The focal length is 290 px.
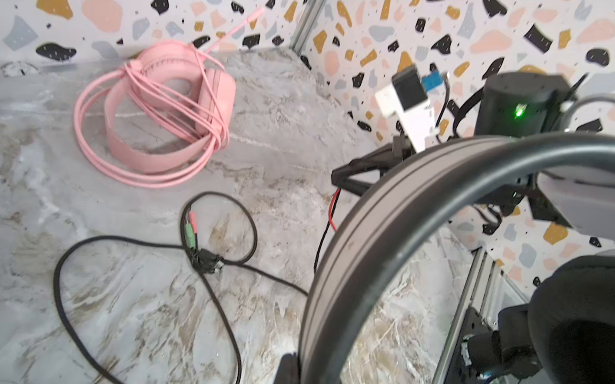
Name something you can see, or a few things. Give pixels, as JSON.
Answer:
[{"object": "thin red wire", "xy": [333, 226]}]

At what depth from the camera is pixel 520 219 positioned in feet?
2.28

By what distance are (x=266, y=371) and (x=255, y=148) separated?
347 millimetres

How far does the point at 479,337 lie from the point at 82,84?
74.9 centimetres

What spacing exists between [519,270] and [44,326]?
91.9 centimetres

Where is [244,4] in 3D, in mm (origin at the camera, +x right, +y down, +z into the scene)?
(-136, -373, 647)

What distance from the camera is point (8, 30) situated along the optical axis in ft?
1.32

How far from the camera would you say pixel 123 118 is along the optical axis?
452mm

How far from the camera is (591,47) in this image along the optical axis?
54.6 cm

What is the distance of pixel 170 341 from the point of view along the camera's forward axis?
32.2 cm

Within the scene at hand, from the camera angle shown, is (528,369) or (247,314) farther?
(528,369)

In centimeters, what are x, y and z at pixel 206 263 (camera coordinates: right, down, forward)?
(-13.2, 8.8, 37.9)

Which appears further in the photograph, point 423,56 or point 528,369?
point 423,56

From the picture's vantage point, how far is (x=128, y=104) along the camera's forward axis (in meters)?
0.47

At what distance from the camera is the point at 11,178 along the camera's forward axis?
0.34 m

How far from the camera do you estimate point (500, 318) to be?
1.535ft

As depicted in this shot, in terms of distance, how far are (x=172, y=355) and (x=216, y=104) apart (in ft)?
1.03

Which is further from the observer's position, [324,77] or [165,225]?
[324,77]
